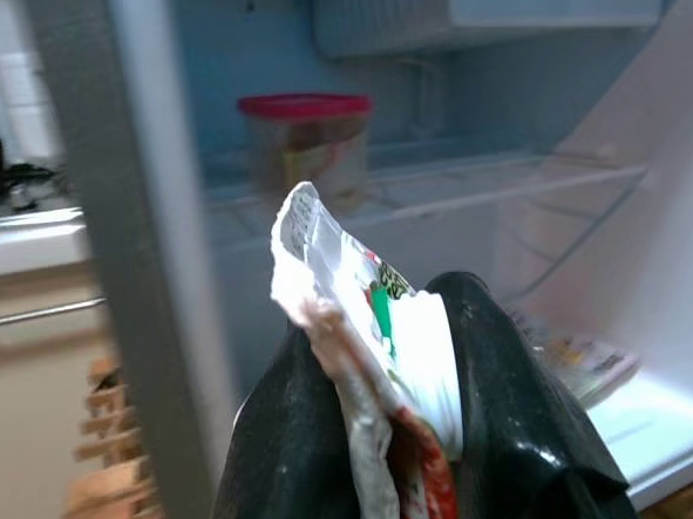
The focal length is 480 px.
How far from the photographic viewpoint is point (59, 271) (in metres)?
0.522

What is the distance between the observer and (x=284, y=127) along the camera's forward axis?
0.269m

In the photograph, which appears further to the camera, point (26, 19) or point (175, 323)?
point (175, 323)

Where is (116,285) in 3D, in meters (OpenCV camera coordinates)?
(-0.075, 0.008, 0.155)

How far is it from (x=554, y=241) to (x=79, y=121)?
0.438 m

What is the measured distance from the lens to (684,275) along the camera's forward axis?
1.201 ft

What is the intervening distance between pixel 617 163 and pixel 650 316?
13.2 centimetres

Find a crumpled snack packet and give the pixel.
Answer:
(366, 323)

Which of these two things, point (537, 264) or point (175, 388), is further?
point (537, 264)

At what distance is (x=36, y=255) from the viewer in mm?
507

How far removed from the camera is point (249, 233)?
0.269 metres

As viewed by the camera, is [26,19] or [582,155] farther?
[582,155]

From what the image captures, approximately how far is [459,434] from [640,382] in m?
0.430

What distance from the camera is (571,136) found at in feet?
1.408

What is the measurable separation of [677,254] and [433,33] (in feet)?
0.843

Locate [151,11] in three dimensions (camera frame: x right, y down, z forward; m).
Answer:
(-0.057, -0.073, 0.140)

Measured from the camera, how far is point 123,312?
0.521 feet

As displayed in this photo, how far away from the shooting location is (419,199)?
33.9 cm
